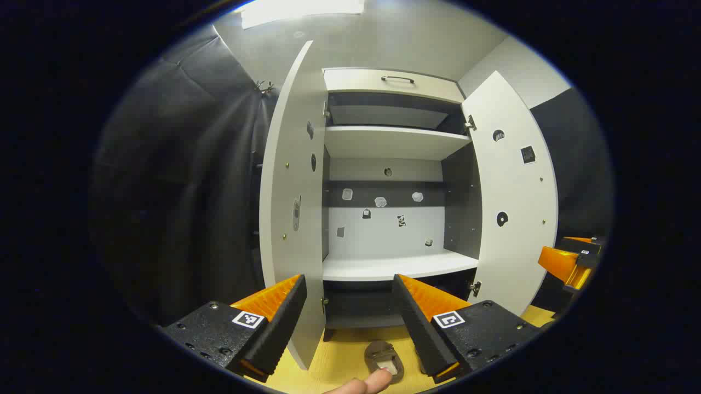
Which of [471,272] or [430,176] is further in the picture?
[430,176]

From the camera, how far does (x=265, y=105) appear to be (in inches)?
30.78

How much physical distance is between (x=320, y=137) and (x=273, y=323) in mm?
401

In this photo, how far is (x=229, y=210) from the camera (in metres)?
0.571

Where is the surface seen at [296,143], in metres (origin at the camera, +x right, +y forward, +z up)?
(-0.077, 0.229, 0.090)

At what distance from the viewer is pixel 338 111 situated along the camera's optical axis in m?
0.592

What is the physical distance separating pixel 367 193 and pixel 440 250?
0.398 metres

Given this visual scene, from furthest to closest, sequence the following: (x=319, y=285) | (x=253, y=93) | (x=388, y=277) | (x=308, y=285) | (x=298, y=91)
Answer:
(x=253, y=93), (x=388, y=277), (x=319, y=285), (x=308, y=285), (x=298, y=91)

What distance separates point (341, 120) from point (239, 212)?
607mm

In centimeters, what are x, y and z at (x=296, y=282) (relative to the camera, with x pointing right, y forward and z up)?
(-4.7, 13.2, -8.2)

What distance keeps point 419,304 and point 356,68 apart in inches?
28.48

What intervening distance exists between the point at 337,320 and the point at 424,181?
653mm

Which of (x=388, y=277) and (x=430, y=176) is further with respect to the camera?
(x=430, y=176)

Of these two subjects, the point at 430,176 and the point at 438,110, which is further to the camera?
the point at 430,176

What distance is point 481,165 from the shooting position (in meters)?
0.391

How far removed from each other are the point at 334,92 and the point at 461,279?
825 millimetres

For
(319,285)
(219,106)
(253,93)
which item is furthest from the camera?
(253,93)

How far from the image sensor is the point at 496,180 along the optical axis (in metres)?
0.323

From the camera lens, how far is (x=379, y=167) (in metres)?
0.671

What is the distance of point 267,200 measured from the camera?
0.531 ft

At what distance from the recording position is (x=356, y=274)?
0.406m

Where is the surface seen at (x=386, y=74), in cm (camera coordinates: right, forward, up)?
(12.8, 45.9, 50.4)

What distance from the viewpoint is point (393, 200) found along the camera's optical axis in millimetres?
663
